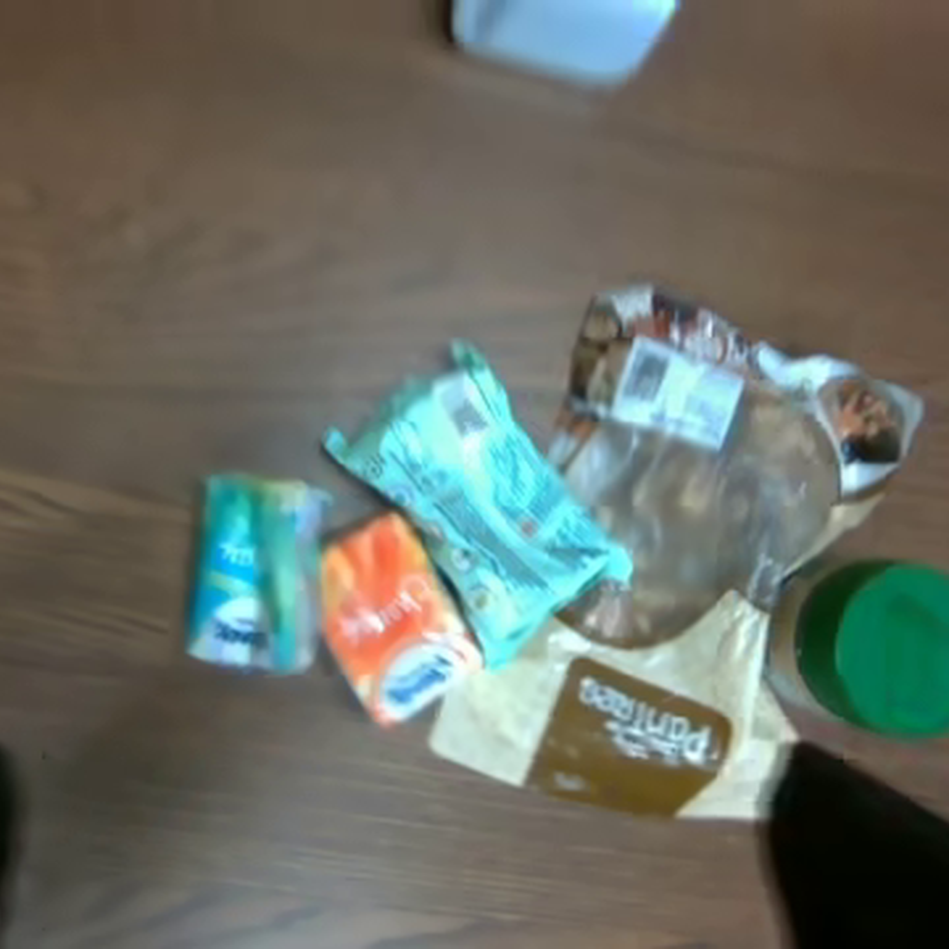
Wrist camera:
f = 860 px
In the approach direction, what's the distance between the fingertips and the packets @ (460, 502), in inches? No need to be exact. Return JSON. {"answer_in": 10}
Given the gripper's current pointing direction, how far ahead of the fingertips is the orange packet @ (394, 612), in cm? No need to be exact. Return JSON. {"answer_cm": 22}
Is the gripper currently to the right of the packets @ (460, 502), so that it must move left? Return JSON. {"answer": false}
